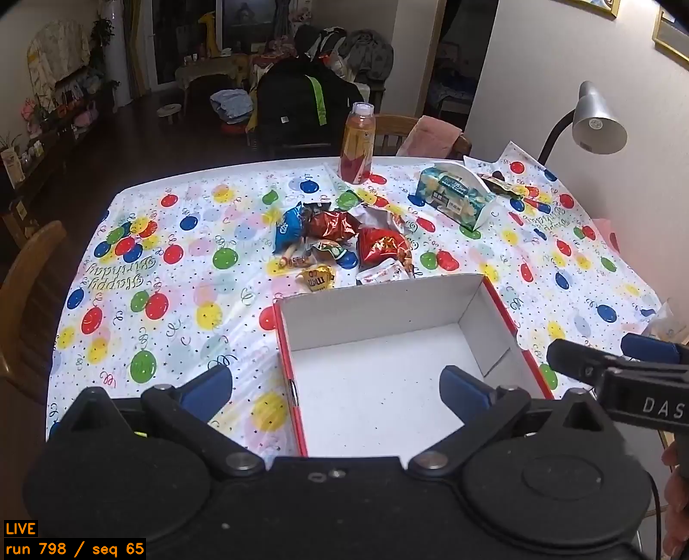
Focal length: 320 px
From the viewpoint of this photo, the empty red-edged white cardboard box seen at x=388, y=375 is 41.5 centimeters away.
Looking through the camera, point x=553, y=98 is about 77.5 centimeters away.
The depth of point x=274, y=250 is 54.3 centimeters.
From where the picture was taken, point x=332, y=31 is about 229.7 centimeters away.
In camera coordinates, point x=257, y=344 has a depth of 42.8 centimeters.
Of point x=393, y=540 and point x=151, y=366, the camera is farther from point x=151, y=366.
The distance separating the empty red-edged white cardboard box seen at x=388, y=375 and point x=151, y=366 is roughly 32.7 centimeters.
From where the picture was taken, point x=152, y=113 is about 284.8 centimeters away.
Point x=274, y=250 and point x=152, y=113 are 369.3 centimeters apart.
